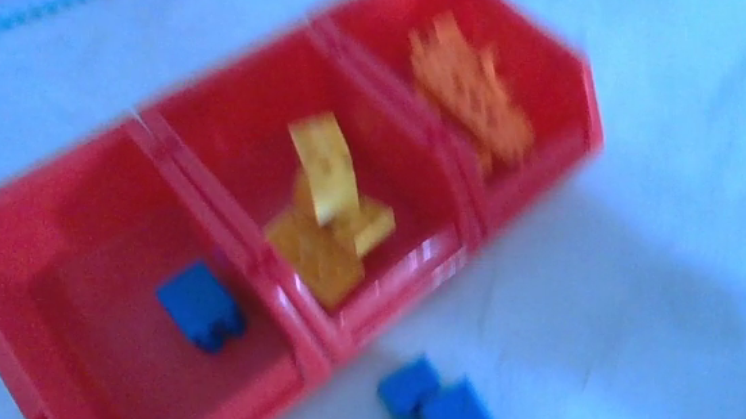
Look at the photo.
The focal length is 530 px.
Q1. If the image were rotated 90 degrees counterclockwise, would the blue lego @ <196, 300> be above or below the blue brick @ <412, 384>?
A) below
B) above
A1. A)

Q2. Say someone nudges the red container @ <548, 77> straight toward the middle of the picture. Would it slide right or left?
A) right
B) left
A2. B)

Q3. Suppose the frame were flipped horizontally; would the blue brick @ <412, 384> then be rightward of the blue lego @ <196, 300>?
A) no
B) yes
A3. A)

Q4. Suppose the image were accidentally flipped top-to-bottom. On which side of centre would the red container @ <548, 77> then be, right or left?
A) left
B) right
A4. B)

